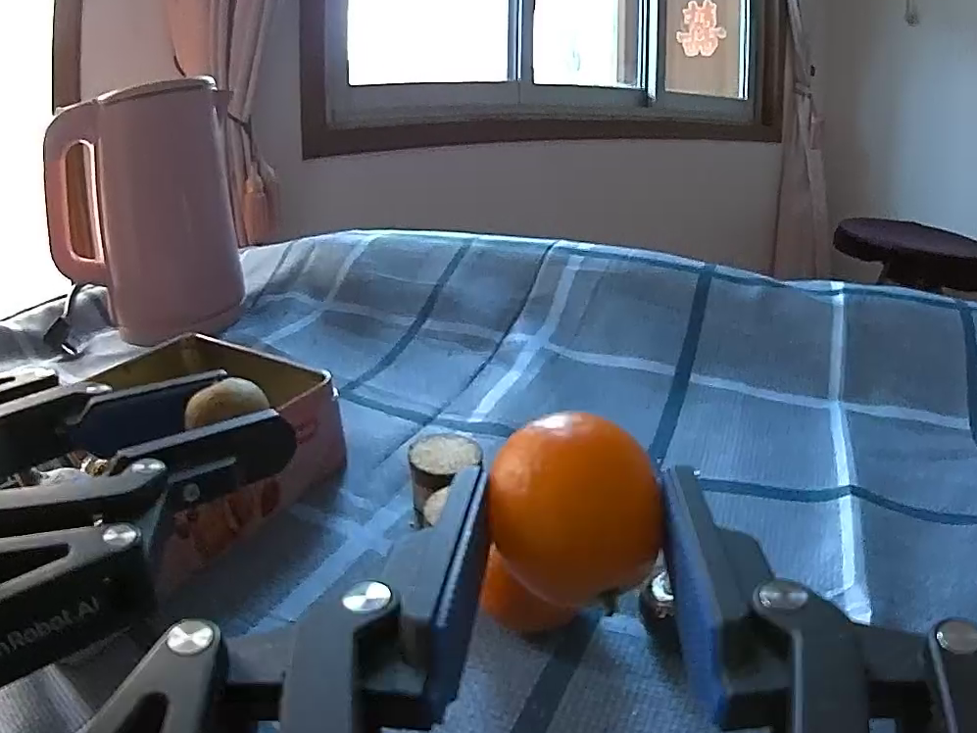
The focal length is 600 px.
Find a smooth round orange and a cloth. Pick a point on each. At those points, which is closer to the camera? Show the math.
Smooth round orange: at (574, 489), depth ≈ 10.8 cm
Cloth: at (574, 732), depth ≈ 16.0 cm
Comparison: 10.8 < 16.0
Closer to the camera: smooth round orange
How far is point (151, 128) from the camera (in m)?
0.393
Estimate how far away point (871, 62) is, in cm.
215.7
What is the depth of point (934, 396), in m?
0.351
